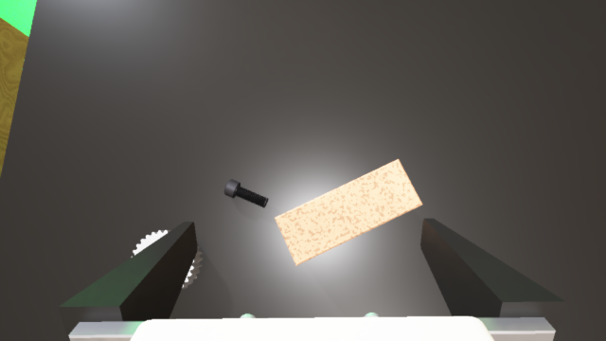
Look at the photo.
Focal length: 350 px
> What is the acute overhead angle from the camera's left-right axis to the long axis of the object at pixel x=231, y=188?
23°
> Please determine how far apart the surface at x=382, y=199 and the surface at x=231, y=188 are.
4.2in
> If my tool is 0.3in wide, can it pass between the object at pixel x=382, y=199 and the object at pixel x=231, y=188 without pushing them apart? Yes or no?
yes
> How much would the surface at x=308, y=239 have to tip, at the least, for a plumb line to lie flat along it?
90°
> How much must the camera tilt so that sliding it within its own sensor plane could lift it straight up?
80°
